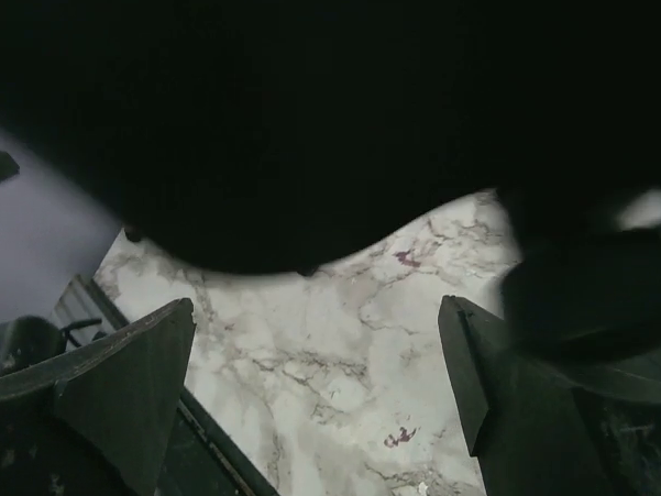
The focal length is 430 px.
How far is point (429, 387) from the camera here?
29.2cm

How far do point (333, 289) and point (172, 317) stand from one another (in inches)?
10.06

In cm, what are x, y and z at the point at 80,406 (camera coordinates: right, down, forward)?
(-4.9, 3.1, 8.5)

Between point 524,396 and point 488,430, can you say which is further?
point 488,430

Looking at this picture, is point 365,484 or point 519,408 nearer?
point 519,408

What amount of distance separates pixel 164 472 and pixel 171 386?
35.2 centimetres

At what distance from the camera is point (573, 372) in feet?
0.27

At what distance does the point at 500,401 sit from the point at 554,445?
1.00 inches

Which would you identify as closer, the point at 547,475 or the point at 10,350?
the point at 547,475

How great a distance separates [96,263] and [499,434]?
78.2cm

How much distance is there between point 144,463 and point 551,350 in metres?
0.10

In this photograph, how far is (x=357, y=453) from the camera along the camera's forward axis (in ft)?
1.00

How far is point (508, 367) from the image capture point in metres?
0.10

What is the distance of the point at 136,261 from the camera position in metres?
0.62

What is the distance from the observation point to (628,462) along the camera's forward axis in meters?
0.06

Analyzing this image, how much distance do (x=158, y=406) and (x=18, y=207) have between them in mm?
678

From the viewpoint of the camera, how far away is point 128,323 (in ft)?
1.86

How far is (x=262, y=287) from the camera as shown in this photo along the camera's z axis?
1.439 feet

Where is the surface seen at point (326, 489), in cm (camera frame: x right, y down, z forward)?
(-0.3, 17.4, 30.7)

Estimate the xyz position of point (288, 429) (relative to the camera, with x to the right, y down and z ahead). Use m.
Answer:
(-0.034, 0.147, 0.347)

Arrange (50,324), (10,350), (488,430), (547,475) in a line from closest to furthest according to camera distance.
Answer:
(547,475) → (488,430) → (10,350) → (50,324)

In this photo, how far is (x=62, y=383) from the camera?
8.1 centimetres

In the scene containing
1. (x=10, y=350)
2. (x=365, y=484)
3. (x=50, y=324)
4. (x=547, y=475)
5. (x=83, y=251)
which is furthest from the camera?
(x=83, y=251)
